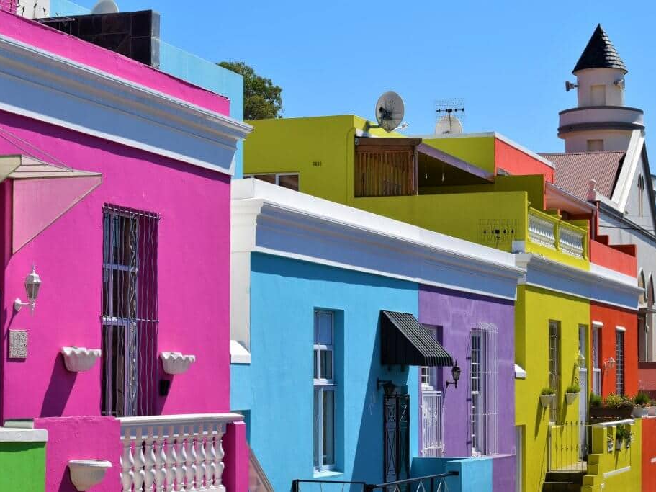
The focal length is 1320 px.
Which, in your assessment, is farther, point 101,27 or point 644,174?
point 644,174

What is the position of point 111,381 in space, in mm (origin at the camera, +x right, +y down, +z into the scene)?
(-1734, 1083, 10583)

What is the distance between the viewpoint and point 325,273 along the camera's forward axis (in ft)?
48.4

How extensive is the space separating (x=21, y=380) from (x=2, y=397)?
23 cm

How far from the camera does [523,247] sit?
21.9 m

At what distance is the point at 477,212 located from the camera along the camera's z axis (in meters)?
22.0

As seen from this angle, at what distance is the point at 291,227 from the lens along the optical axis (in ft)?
45.5

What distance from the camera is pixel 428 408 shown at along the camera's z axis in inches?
699

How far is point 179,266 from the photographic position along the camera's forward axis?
443 inches

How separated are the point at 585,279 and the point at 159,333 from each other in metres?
16.0

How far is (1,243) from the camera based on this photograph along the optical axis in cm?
916

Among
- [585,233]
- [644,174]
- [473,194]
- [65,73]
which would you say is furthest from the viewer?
[644,174]

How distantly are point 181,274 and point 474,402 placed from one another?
30.6 feet

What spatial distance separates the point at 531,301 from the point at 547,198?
22.0 feet

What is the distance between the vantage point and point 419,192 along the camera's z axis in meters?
25.5

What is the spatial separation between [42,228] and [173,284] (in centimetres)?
202

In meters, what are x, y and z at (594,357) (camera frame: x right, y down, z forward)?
(5.35, 2.24, 26.52)

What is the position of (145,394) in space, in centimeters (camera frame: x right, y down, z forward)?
(-150, 121, 1082)

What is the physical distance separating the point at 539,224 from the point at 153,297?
527 inches

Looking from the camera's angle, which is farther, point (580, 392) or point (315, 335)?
point (580, 392)

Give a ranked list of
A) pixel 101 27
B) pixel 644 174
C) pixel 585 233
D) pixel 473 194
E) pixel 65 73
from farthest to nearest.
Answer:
pixel 644 174, pixel 585 233, pixel 473 194, pixel 101 27, pixel 65 73

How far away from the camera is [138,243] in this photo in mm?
10895

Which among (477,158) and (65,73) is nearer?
(65,73)
